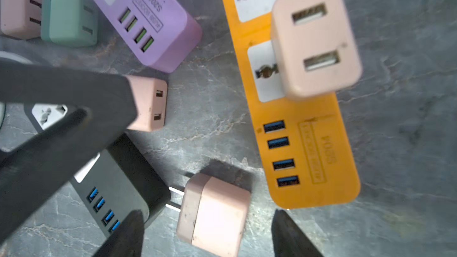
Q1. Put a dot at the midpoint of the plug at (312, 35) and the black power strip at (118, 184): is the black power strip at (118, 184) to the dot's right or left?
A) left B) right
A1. A

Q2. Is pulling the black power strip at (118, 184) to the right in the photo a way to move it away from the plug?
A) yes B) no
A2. B

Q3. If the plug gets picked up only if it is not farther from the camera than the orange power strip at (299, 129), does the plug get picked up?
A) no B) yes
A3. B

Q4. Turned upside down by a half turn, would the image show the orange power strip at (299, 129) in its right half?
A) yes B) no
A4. B

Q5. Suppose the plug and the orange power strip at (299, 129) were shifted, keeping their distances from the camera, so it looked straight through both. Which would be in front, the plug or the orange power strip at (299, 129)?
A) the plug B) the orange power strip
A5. A

